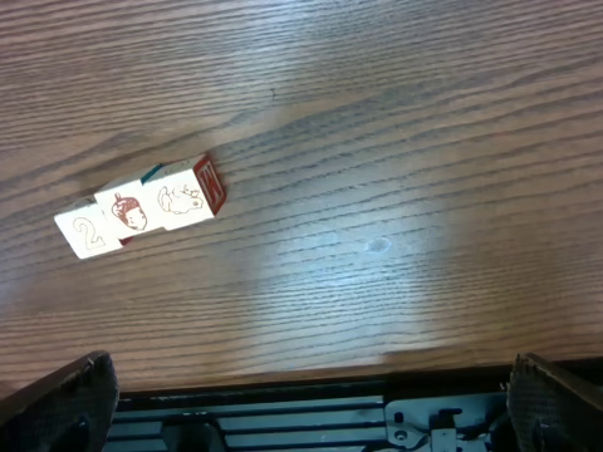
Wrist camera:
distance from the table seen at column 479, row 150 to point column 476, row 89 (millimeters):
33
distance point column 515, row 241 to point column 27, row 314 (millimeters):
348
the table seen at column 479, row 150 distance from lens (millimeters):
225
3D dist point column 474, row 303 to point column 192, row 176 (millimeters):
197
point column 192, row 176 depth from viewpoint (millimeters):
215
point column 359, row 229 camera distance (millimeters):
254
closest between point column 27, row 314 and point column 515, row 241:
point column 515, row 241
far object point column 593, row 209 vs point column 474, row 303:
point column 474, row 303
